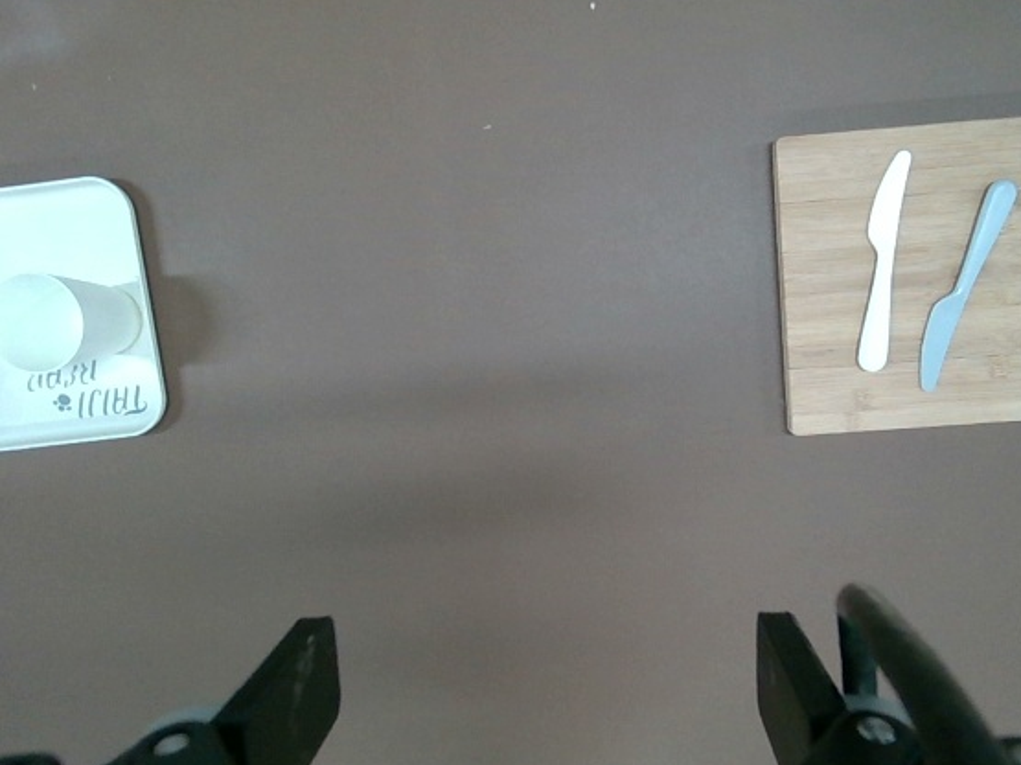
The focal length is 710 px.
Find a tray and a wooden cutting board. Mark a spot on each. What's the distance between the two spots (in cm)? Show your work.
Tray: at (94, 227), depth ≈ 59.4 cm
Wooden cutting board: at (830, 289), depth ≈ 56.6 cm
Gap in the image plane ≈ 61.1 cm
Depth gap = 59.4 - 56.6 = 2.8 cm
Straight-line distance = √(gap in the image plane² + depth gap²) = √(61.1² + 2.8²) = 61.2 cm
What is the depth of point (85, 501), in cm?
62.2
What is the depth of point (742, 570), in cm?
60.2
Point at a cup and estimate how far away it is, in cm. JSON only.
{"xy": [57, 315], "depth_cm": 53.1}
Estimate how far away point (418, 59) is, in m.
0.576
